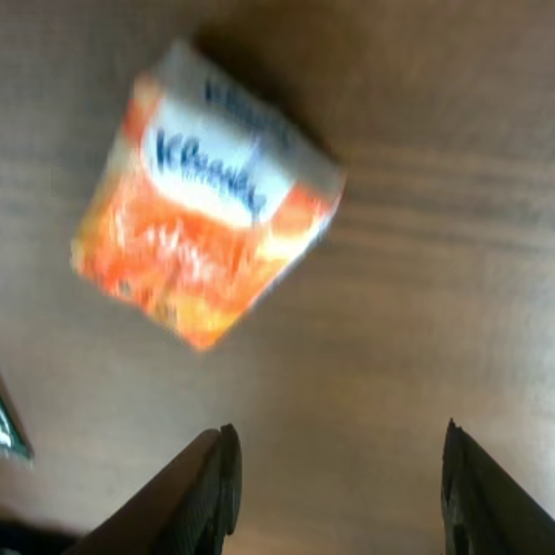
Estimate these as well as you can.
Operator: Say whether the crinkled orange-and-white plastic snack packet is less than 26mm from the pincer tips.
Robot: Nope
